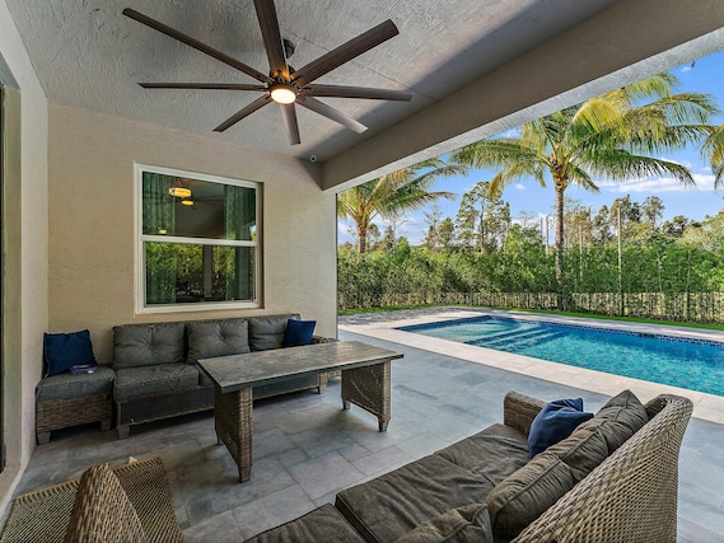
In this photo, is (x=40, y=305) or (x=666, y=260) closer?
(x=40, y=305)

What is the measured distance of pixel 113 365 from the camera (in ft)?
11.3

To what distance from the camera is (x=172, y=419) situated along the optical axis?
3.33 meters

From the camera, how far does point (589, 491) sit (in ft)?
2.79

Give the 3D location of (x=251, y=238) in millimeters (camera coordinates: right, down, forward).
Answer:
(-1524, -457, 4719)

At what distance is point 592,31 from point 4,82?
3879mm

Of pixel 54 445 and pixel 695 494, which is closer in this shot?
pixel 695 494

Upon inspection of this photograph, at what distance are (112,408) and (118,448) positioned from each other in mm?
423

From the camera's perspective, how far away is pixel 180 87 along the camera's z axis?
2323 mm

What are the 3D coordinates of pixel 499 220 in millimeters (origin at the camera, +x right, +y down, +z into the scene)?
(5653, -2092, 13863)

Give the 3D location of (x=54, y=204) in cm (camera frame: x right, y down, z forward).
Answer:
(-300, -66, 337)

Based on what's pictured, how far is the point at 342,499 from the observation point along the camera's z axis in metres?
1.46

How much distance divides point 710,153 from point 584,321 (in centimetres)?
441

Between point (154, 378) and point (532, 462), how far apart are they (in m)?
3.14

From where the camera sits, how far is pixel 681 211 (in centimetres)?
1043

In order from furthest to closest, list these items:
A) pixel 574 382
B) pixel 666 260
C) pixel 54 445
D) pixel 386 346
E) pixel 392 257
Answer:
1. pixel 392 257
2. pixel 666 260
3. pixel 386 346
4. pixel 574 382
5. pixel 54 445

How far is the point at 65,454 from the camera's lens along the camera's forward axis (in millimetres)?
2688

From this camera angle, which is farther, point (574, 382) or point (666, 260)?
point (666, 260)

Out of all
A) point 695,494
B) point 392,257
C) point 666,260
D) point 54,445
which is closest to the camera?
point 695,494

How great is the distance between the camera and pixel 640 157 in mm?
8293

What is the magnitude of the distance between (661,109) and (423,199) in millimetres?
5771

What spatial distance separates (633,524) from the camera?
916 mm

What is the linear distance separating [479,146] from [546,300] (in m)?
5.69
